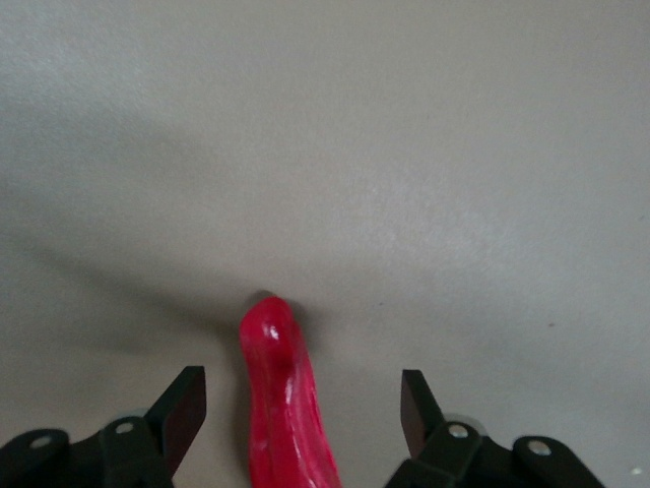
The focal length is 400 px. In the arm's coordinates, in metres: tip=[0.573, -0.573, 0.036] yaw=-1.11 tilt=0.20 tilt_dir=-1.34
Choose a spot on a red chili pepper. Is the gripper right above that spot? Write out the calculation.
Red chili pepper: pixel (279, 408)
Spot straight below the gripper: (299, 382)
Gap right in the image ≈ -0.010 m
Gap up in the image ≈ -0.009 m
Image right, in the arm's axes = (cos(yaw), sin(yaw)) = (cos(-1.11), sin(-1.11)) = (0.445, -0.896)
Image up, in the arm's axes = (-sin(yaw), cos(yaw)) = (0.896, 0.445)
Move = gap right × image right + gap up × image up = -0.010 × (0.445, -0.896) + (-0.009) × (0.896, 0.445) = (-0.013, 0.005) m
New position = tip + move = (0.573, -0.573) + (-0.013, 0.005) = (0.560, -0.568) m
Length of the move = √((-0.013)² + 0.005²) = 0.014 m
Lined up (within 0.02 m)? 0.014 < 0.02, so yes
